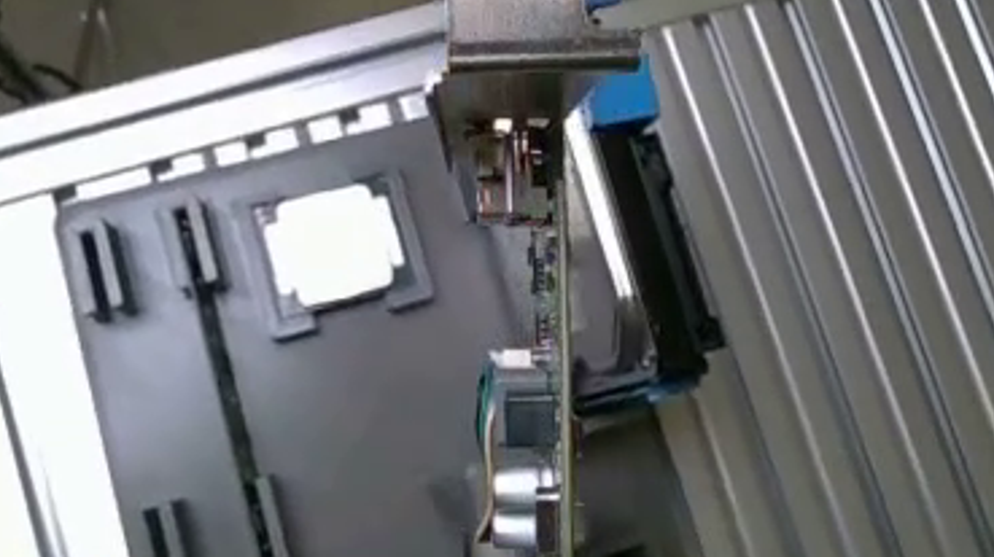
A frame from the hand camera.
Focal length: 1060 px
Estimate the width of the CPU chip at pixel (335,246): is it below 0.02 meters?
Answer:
no
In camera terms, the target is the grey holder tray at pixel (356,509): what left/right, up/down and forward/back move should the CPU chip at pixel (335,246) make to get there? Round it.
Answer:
right by 0.01 meters; down by 0.10 meters; back by 0.00 meters
